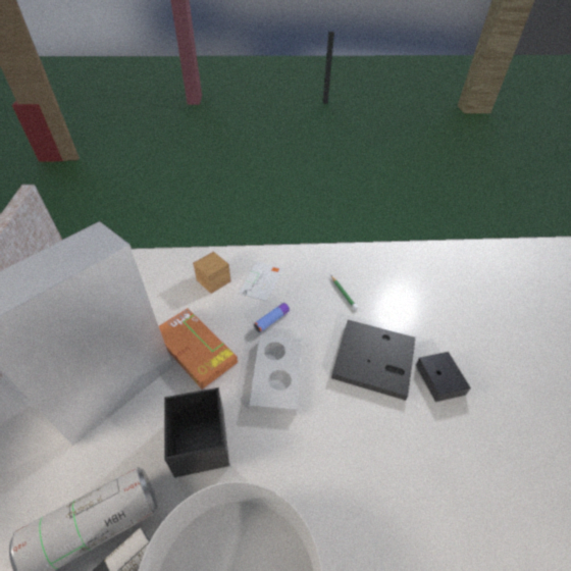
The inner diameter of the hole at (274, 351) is 3 cm.
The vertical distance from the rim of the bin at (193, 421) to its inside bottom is 6 cm.
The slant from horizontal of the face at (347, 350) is 0 degrees.
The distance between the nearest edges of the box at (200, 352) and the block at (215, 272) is 6 cm.
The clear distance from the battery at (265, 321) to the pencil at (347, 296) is 10 cm.
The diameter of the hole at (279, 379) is 3 cm.
